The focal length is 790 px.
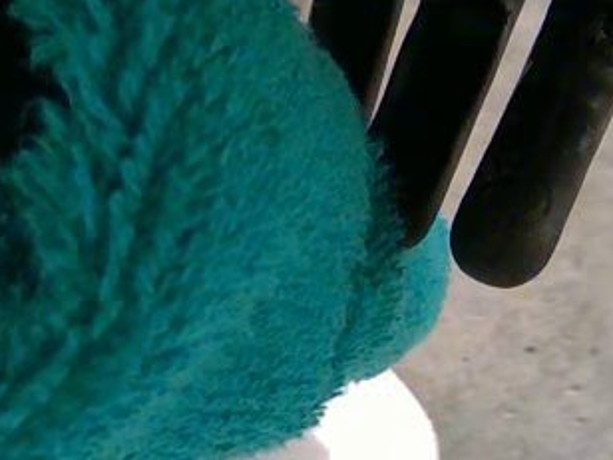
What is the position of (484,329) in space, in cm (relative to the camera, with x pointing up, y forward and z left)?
(-6.0, 47.4, -10.6)

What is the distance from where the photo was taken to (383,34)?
146 mm

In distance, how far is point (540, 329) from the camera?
0.470m

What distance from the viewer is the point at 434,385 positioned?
19.03 inches

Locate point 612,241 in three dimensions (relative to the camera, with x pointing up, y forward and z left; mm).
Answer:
(-7, 457, -174)

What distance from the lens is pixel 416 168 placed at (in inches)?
5.41

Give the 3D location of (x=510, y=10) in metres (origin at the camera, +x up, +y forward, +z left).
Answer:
(0.037, 0.137, -0.034)

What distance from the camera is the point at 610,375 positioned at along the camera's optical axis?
46.8 cm

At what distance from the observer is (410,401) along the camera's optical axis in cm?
45.9

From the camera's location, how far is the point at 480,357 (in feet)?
1.565

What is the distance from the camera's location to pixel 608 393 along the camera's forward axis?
18.52 inches

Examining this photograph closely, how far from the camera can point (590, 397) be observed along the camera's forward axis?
47.2 cm
